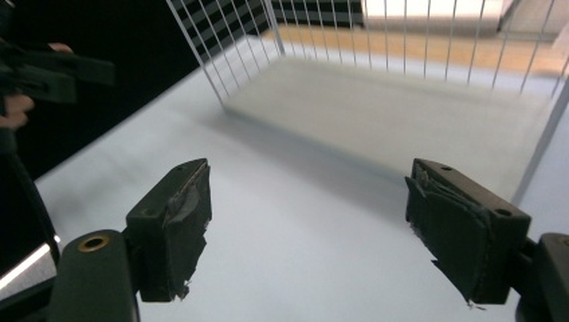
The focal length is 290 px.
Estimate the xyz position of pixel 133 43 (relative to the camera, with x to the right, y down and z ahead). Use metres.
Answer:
(-0.321, -0.250, 0.619)

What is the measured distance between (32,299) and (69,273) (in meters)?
0.011

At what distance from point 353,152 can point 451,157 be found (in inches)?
3.62

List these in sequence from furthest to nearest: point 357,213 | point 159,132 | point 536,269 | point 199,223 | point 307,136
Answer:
point 159,132
point 307,136
point 357,213
point 199,223
point 536,269

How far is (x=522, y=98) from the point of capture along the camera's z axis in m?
0.292

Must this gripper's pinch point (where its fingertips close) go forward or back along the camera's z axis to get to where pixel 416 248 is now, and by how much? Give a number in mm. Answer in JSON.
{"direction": "forward", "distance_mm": 129}

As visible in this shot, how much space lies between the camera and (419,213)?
3.63 inches

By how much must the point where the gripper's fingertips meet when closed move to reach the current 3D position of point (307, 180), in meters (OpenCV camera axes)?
(0.018, 0.015, 0.212)

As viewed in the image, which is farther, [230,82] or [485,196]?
[230,82]

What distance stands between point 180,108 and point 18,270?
31.0cm

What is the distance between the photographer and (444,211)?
80 mm

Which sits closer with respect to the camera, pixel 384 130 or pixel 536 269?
pixel 536 269

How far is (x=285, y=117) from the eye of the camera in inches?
15.23

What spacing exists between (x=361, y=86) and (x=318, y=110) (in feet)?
0.218

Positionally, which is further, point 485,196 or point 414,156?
point 414,156

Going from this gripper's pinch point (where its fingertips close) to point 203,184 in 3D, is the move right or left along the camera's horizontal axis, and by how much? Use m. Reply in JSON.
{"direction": "left", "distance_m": 0.035}

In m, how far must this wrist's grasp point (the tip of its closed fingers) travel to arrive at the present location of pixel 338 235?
0.174

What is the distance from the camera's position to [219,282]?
274 millimetres

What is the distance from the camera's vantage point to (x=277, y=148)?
0.374m

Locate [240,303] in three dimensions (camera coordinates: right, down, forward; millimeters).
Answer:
(-38, 126, 255)

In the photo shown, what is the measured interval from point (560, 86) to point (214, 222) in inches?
14.99

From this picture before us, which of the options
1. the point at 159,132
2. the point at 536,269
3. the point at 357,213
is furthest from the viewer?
the point at 159,132

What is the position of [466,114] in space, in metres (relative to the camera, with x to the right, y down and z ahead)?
(0.189, -0.048, 0.300)

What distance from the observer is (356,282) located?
0.780ft

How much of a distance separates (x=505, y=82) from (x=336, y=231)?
24.6cm

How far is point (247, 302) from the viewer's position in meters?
0.254

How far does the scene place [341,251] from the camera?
0.258 metres
